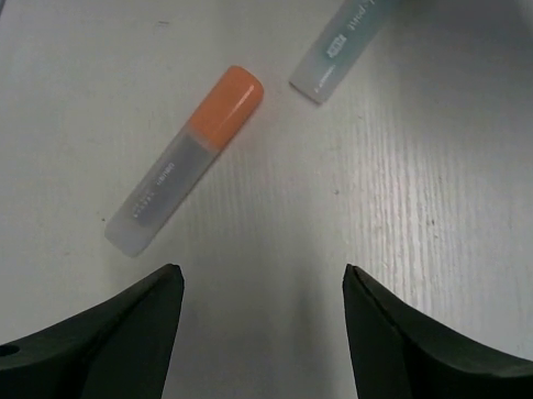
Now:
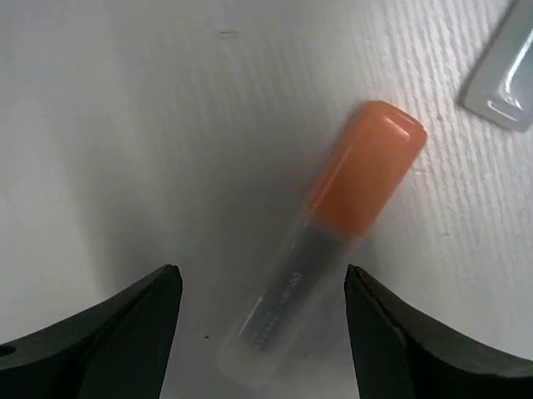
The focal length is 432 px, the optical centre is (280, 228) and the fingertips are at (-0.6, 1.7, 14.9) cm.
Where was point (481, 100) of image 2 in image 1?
[302, 81]
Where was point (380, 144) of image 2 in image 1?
[236, 90]
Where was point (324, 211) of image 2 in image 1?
[198, 126]
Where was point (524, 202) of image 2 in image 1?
[324, 152]
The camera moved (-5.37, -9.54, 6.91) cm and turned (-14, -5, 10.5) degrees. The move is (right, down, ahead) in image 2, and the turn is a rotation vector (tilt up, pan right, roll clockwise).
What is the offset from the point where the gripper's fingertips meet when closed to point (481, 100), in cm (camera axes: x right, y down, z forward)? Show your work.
Match in image 1: (302, 81)
Lens distortion: small
Corrected for the turn = (302, 81) rotated by (14, 5, -10.5) degrees = (304, -57)
Disparity in x = 304 - 481 = -177 px
Pixels from centre = 304 - 280 = 24 px
Depth = (focal length · move right - pixels from centre · move ahead) / disparity = (432 · (-5.37) - 24 · 6.91) / (-177) = (-2319.84 - 165.84) / (-177) = -2485.68 / (-177) = 14.0 cm
Right of the camera = (x - centre x) · depth / focal length = (481 - 280) · 14.0 / 432 = 6.5 cm
Down from the camera = (y - centre y) · depth / focal length = (100 - 228) · 14.0 / 432 = -4.1 cm
Offset = (right, down, depth) - fingertips = (6.5, -4.1, 14.0) - (-0.6, 1.7, 14.9) = (7.1, -5.8, -0.9) cm
Would the fingertips close on that exact spot? no
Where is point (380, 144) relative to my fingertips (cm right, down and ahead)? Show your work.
Match in image 1: (236, 90)
Lens distortion: small
Corrected for the turn = (236, 90) rotated by (14, 5, -10.5) degrees = (234, -28)
Disparity in y = -28 - 144 = -172 px
Pixels from centre = -28 - 228 = -256 px
Depth = (focal length · move down - pixels from centre · move ahead) / disparity = (432 · (-9.54) - (-256) · 6.91) / (-172) = (-4121.28 - (-1768.96)) / (-172) = -2352.32 / (-172) = 13.7 cm
Right of the camera = (x - centre x) · depth / focal length = (380 - 280) · 13.7 / 432 = 3.2 cm
Down from the camera = (y - centre y) · depth / focal length = (144 - 228) · 13.7 / 432 = -2.7 cm
Offset = (right, down, depth) - fingertips = (3.2, -2.7, 13.7) - (-0.6, 1.7, 14.9) = (3.8, -4.4, -1.2) cm
Would the fingertips close on that exact spot? no
